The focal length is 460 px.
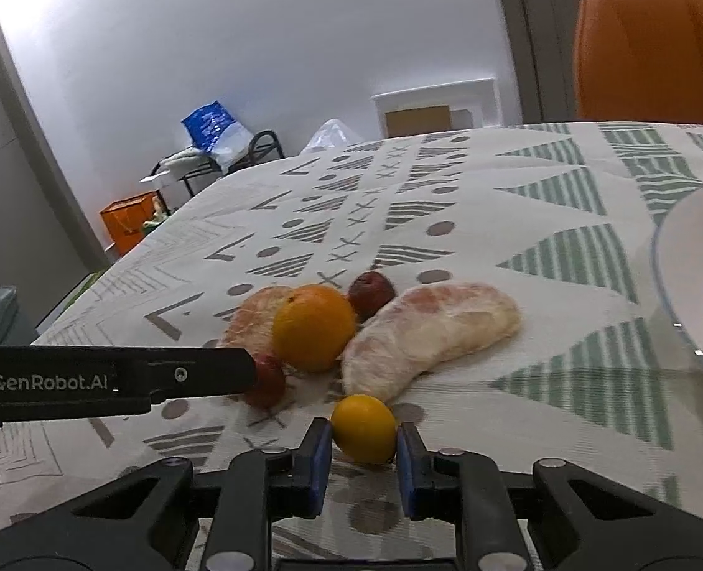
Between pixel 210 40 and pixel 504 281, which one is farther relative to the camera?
pixel 210 40

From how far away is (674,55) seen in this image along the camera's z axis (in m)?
0.495

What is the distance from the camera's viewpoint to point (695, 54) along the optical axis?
1.604ft

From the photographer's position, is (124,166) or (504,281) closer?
(504,281)

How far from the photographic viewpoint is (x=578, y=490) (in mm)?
75

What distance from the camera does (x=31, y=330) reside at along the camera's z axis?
131.7cm

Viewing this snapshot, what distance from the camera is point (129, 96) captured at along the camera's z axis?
198.3 cm

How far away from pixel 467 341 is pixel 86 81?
257.0 centimetres

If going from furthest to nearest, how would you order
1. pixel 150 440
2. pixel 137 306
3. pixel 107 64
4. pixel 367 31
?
pixel 107 64, pixel 367 31, pixel 137 306, pixel 150 440

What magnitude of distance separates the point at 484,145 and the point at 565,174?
11.0 cm

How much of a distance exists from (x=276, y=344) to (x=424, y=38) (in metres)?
1.564

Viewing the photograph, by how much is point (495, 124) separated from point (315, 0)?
80.8 centimetres

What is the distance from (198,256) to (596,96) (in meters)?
0.518

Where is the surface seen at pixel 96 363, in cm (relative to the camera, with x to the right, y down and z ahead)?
(-6.9, 2.0, 11.0)

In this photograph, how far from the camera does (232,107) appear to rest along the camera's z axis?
1.875m

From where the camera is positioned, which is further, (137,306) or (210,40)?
(210,40)

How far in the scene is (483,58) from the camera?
143.3cm

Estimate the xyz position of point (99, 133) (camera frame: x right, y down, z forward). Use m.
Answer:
(-1.371, -0.850, 2.176)

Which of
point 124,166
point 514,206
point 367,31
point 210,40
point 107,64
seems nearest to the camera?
point 514,206

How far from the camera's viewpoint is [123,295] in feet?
1.191

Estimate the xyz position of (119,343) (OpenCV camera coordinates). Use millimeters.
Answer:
(-165, 38, 299)

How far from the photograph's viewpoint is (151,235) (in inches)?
18.82

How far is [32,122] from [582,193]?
278.1 centimetres
